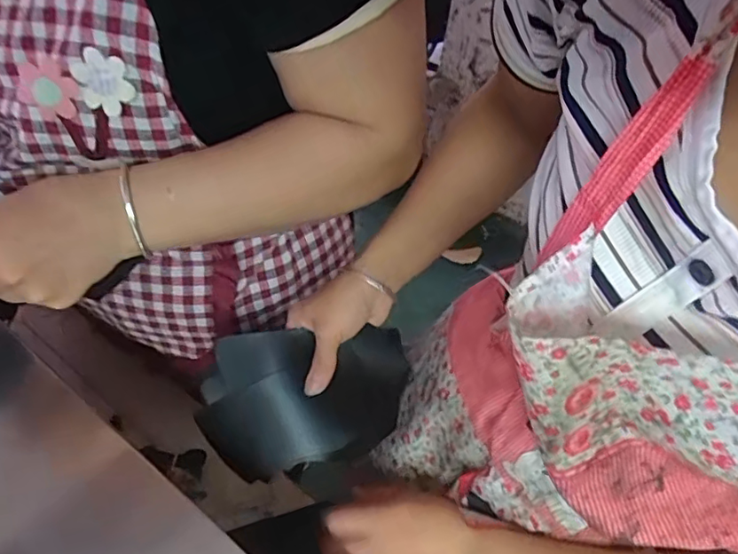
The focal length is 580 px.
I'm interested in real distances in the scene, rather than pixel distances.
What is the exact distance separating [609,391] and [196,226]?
0.289 metres

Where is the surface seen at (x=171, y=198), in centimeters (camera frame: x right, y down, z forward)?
(-13.4, -5.3, 39.4)

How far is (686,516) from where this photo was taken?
12.66 inches

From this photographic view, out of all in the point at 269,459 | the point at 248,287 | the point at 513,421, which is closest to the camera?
the point at 513,421

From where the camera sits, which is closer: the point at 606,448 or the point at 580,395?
the point at 580,395

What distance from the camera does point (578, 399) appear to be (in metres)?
0.276

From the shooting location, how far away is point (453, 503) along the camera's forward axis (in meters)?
0.464

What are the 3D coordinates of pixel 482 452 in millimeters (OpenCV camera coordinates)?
(89, 137, 452)

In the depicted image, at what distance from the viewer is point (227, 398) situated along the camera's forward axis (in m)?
0.475

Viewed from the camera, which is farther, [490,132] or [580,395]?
[490,132]

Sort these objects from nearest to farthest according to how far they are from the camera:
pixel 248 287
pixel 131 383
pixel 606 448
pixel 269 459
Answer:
pixel 606 448 < pixel 269 459 < pixel 248 287 < pixel 131 383

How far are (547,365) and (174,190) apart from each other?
10.64 inches

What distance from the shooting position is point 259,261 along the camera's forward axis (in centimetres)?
55.3

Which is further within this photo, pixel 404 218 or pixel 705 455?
pixel 404 218

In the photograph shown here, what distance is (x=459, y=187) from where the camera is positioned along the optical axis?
1.612 ft

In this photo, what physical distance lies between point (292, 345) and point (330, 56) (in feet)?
0.767

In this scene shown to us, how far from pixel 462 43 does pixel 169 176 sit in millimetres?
1448

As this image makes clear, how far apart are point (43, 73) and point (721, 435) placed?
460mm

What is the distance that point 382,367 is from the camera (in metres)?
0.514

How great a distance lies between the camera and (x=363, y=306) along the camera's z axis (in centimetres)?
47.7

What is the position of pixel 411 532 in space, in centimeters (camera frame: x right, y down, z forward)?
(3.3, 19.8, 44.8)

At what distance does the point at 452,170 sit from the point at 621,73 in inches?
8.87

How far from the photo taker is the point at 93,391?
0.640 metres
